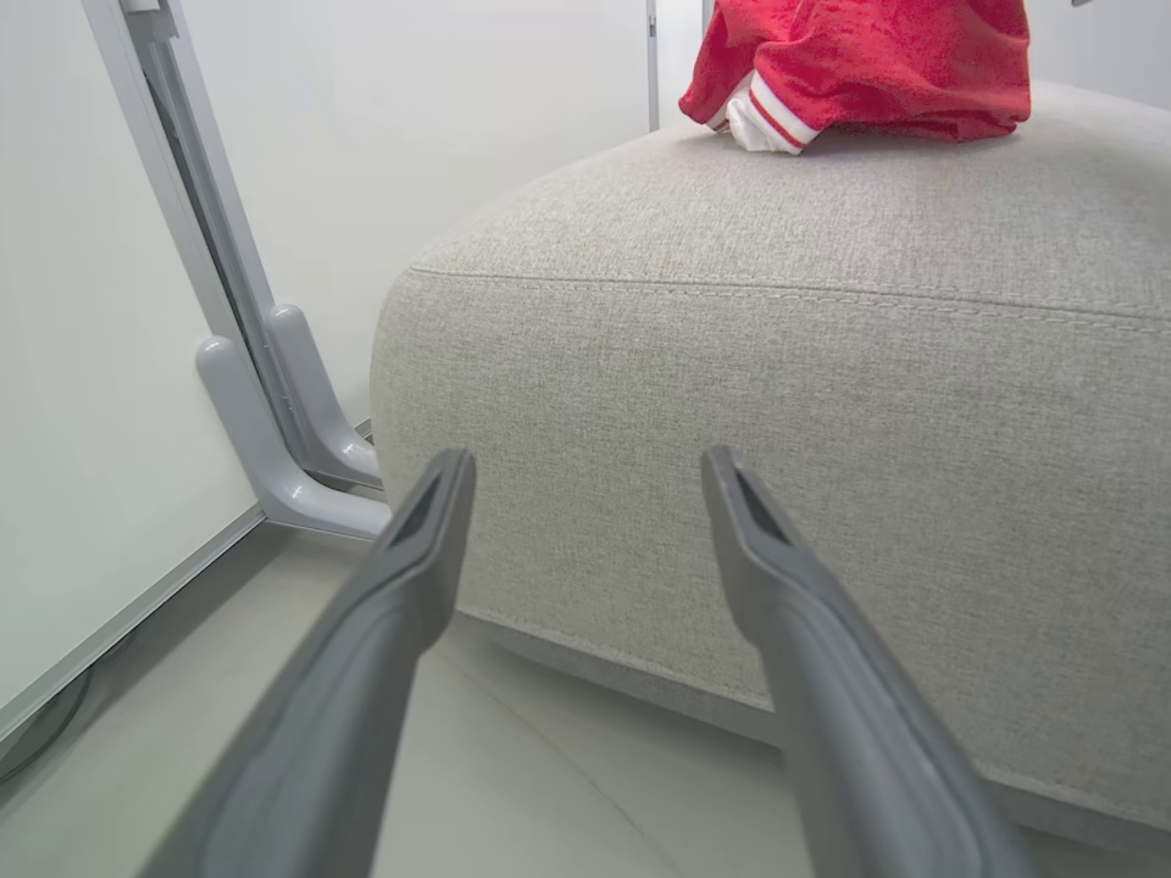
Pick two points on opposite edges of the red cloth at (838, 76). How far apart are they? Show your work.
Actual size ≈ 18.5 cm
Edges: (693, 76), (1027, 76)
Apparent size = 1027 - 693 = 334 px
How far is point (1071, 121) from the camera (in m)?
0.32
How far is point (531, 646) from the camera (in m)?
0.39
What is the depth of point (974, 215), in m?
0.24
